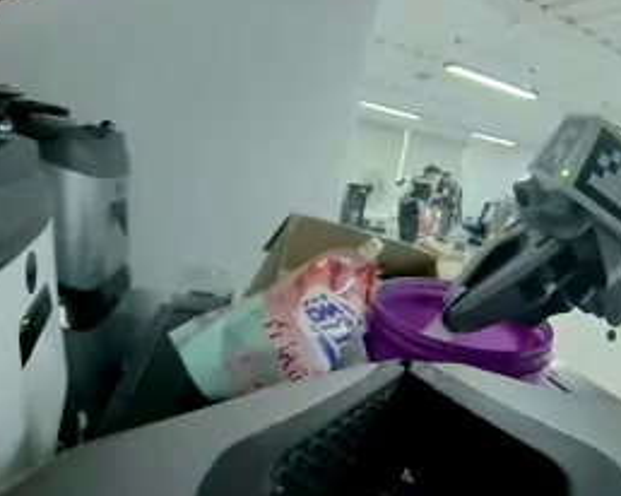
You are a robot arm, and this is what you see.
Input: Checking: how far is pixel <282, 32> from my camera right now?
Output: ~1.31 m
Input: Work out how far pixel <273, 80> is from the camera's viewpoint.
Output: ~1.37 m
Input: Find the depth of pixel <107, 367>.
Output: ~1.10 m
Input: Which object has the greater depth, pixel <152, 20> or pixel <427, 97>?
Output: Pixel <427, 97>
